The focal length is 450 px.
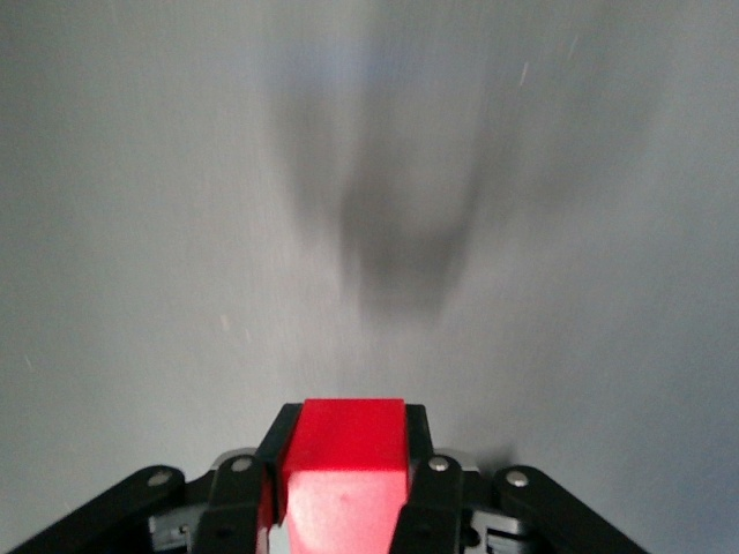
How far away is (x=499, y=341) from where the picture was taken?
21.0 cm

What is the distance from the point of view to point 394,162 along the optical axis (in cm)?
17.5

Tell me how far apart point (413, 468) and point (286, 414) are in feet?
0.165

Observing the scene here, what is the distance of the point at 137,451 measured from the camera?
24.8cm

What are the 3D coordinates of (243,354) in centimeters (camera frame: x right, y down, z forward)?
(-6.3, 3.7, 21.7)

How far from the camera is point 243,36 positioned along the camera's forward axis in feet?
0.512

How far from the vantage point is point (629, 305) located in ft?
0.658

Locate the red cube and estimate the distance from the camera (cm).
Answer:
(342,461), 12.0 cm

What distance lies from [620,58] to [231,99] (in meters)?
0.141

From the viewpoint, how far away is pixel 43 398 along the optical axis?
0.232 meters

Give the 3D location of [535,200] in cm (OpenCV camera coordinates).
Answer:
(6.6, -3.2, 18.0)

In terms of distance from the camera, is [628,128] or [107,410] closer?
[628,128]

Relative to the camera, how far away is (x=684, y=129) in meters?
0.167

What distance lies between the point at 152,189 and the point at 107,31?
5.7 centimetres

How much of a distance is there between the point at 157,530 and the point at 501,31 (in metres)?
0.180

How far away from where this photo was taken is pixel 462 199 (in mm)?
181

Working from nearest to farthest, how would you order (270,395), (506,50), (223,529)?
(223,529), (506,50), (270,395)

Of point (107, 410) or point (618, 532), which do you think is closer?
point (618, 532)
